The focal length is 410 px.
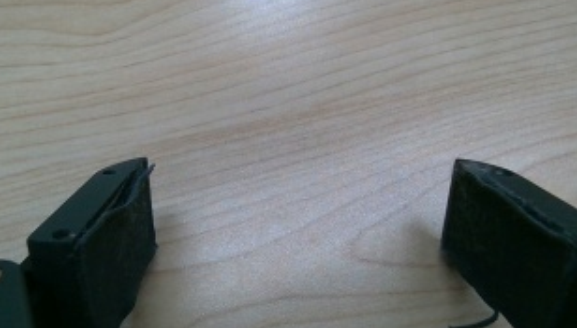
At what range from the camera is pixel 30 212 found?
0.352ft

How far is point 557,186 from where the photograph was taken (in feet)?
0.394

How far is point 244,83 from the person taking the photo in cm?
13.2

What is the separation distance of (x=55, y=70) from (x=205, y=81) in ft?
0.166

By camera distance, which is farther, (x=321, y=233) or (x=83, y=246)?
(x=321, y=233)

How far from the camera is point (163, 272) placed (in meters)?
0.102

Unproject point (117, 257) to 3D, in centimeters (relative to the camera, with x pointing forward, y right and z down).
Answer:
(7.2, -3.1, 1.7)

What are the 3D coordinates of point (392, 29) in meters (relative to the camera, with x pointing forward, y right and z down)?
(0.146, 0.036, -0.047)

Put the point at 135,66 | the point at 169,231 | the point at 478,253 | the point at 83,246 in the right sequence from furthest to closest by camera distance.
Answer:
the point at 135,66 → the point at 169,231 → the point at 478,253 → the point at 83,246

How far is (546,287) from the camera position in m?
0.068

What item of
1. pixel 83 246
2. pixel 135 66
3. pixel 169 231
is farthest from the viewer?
pixel 135 66

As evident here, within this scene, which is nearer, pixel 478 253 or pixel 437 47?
pixel 478 253

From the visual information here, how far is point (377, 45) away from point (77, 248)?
0.379ft

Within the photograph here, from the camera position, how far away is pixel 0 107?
12.2cm

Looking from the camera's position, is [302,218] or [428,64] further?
[428,64]

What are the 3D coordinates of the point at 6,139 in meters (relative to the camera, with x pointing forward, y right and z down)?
(0.118, -0.086, -0.008)

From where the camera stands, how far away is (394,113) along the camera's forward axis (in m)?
0.129

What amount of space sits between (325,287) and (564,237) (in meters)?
0.054

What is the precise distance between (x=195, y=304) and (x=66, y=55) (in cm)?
9.5

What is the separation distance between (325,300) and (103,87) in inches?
3.72

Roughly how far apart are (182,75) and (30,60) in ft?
0.172

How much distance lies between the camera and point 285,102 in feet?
0.423

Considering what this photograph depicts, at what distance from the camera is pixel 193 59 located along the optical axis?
0.135 meters
